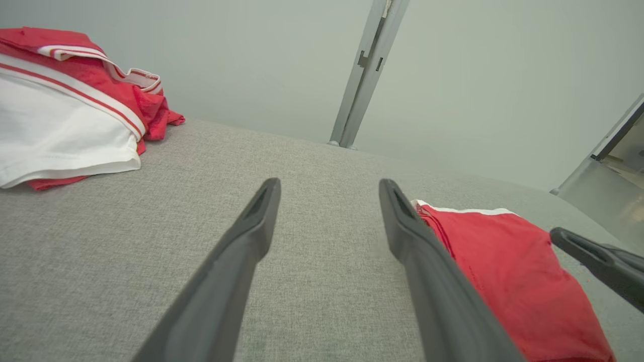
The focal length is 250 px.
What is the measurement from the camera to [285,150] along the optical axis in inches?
14.48

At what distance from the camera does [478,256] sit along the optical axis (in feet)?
0.680

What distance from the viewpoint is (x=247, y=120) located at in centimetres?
68.1

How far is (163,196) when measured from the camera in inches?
9.02

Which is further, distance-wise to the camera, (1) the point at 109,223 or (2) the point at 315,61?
(2) the point at 315,61

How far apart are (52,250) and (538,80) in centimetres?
106.2

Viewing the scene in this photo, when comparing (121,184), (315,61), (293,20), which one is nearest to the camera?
(121,184)

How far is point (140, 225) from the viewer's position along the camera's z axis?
0.198 m

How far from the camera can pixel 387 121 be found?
2.408ft

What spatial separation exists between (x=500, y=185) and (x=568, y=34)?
1.790ft

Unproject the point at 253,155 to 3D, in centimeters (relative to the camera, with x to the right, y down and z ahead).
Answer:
(-9.1, -2.3, 32.9)

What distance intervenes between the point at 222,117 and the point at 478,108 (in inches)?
29.95

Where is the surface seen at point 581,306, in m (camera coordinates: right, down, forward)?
(0.222, 0.115, 0.193)

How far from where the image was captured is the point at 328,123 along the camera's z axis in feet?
2.338

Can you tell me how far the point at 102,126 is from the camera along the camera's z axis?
23.9 cm

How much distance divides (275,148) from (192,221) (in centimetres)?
17.7

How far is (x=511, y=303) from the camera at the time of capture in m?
0.180

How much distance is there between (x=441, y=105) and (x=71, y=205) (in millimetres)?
807

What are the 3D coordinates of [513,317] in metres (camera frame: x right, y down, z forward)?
(0.143, 0.109, 0.175)

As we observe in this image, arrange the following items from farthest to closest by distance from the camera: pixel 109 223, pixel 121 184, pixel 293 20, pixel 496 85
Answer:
1. pixel 496 85
2. pixel 293 20
3. pixel 121 184
4. pixel 109 223

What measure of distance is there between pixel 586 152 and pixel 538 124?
0.318 metres

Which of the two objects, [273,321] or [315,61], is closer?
[273,321]

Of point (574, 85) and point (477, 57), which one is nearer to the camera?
point (477, 57)
